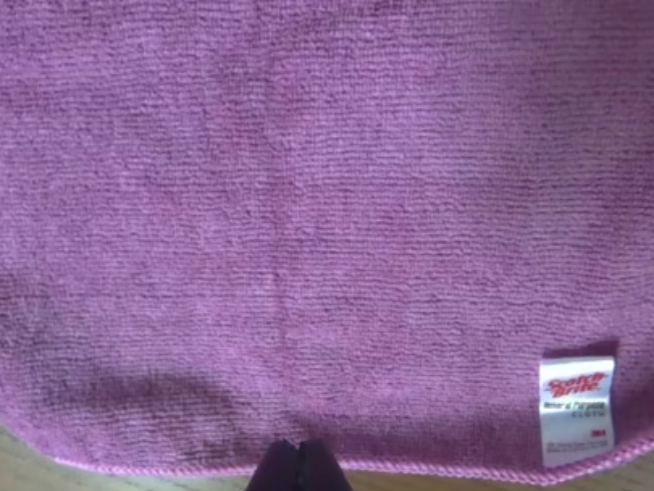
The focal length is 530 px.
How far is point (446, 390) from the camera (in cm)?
17.5
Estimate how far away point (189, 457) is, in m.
0.182
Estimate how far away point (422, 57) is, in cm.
14.0
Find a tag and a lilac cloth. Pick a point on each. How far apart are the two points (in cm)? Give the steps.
Tag: at (577, 428), depth ≈ 16.8 cm
Lilac cloth: at (233, 223), depth ≈ 16.2 cm
Offset in the image plane ≈ 12.8 cm
Depth offset = 16.8 - 16.2 = 0.6 cm
Straight-line distance = √(offset in the image plane² + depth offset²) = √(12.8² + 0.6²) = 12.8 cm
